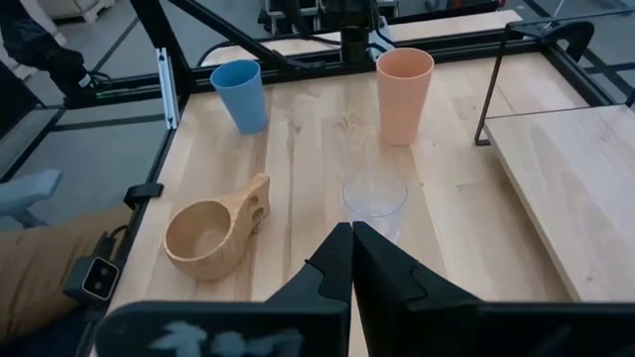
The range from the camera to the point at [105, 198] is 1701 mm.
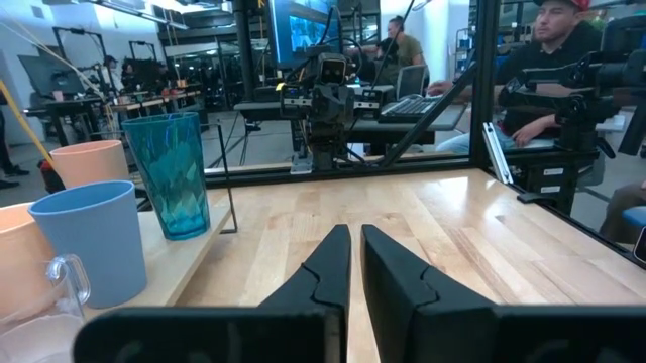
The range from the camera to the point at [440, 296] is 61 mm.
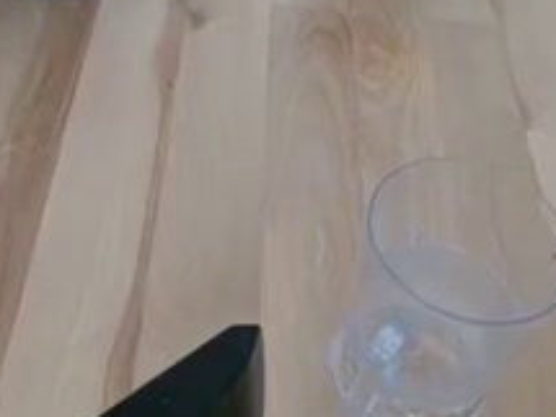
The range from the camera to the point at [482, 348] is 261 mm.
